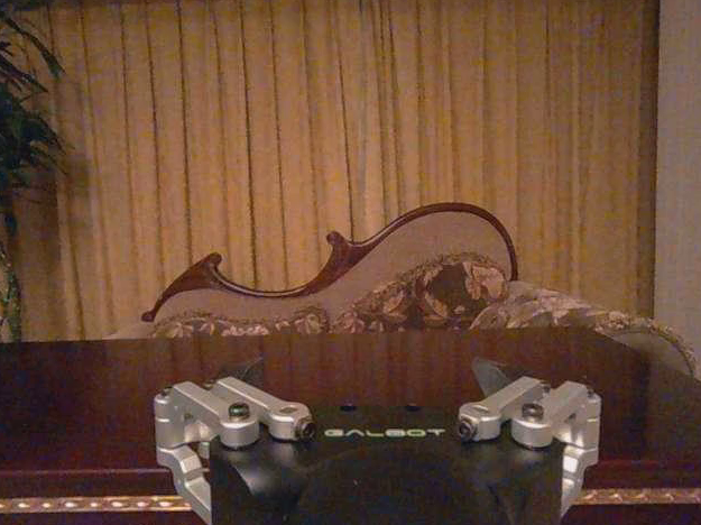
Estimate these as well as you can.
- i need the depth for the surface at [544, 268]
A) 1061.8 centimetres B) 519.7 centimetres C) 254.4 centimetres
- C) 254.4 centimetres
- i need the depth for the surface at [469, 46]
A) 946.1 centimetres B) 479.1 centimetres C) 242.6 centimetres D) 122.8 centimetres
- C) 242.6 centimetres
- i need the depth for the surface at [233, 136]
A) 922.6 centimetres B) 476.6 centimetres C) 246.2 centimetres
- C) 246.2 centimetres
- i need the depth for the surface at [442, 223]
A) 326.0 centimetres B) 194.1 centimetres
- B) 194.1 centimetres
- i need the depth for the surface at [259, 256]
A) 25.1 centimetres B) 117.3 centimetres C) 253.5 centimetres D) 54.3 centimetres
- C) 253.5 centimetres
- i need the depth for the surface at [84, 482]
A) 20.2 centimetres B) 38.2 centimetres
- B) 38.2 centimetres
